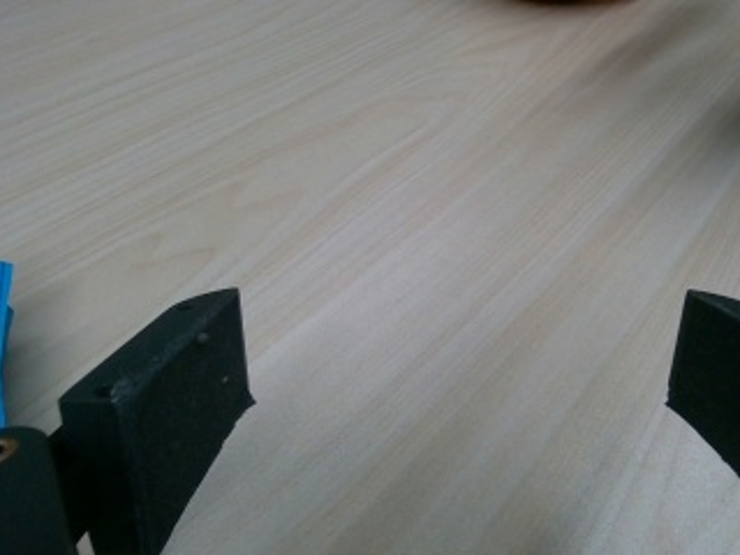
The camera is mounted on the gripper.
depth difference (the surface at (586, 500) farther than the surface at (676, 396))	3.4 cm
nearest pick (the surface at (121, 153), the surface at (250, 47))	The surface at (121, 153)
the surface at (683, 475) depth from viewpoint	12.6 cm
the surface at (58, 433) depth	6.6 cm
